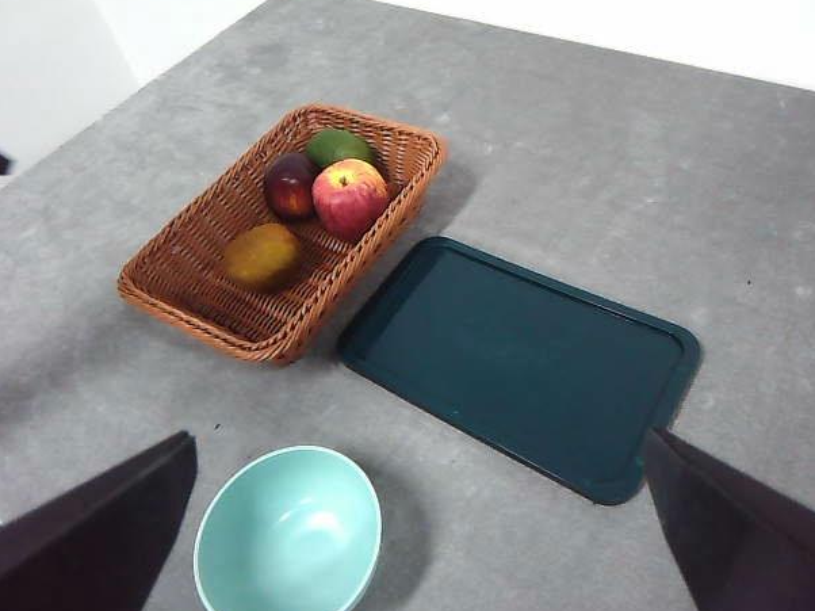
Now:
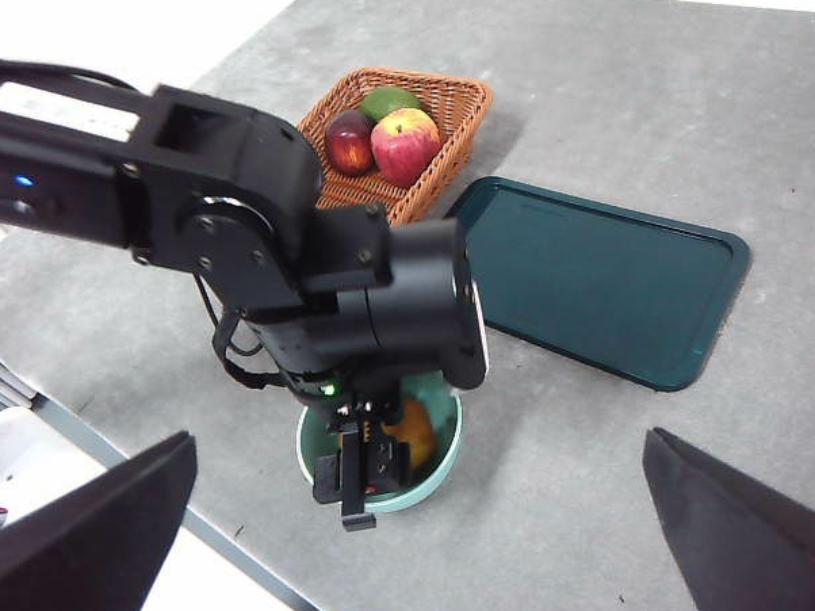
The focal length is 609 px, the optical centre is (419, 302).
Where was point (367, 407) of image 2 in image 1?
moved
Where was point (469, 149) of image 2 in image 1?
[419, 204]
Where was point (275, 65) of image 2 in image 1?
[222, 83]
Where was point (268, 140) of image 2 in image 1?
moved
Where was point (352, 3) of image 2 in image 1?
[311, 22]
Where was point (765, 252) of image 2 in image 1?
[716, 351]
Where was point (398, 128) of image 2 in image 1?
[342, 180]
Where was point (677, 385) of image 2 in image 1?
[615, 499]
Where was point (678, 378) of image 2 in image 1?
[618, 491]
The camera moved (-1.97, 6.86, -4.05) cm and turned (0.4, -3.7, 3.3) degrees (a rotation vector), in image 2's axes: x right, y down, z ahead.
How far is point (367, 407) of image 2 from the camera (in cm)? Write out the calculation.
In image 1: it moved, so can't triangulate
Estimated depth ≈ 35.6 cm
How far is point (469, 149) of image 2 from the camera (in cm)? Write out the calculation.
In image 1: (419, 204)
Lens distortion: small
Corrected for the turn = (419, 204) rotated by (-0.4, 3.7, -3.3) degrees = (453, 207)
Parallax in y = 207 - 149 = 58 px
Pixels from centre = 207 - 302 = -95 px
Depth = (focal length × move down - pixels from centre × move ahead) / parallax = (609 × 6.86 - (-95) × (-4.05)) / 58 = (4177.74 - 384.75) / 58 = 3792.99 / 58 = 65.4 cm
